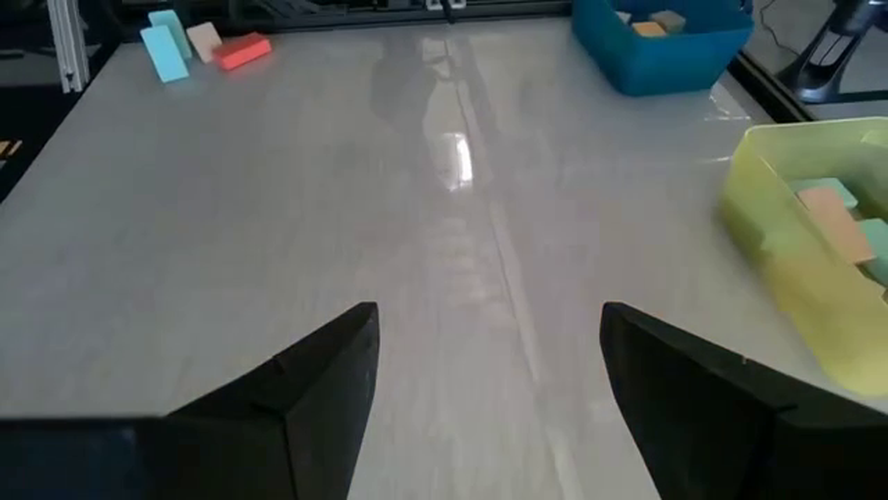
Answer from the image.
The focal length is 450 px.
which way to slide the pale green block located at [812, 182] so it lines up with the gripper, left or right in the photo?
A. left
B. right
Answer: A.
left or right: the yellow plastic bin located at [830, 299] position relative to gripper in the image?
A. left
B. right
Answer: B.
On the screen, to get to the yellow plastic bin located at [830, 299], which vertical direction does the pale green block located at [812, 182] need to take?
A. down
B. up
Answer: A.
